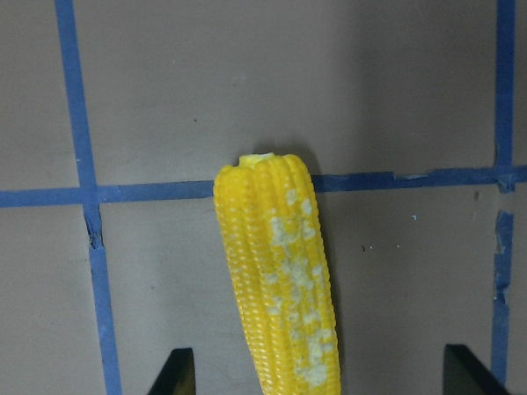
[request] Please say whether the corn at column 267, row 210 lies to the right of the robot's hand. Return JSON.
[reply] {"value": false}
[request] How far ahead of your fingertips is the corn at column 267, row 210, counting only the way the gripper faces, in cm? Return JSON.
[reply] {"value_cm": 3.6}
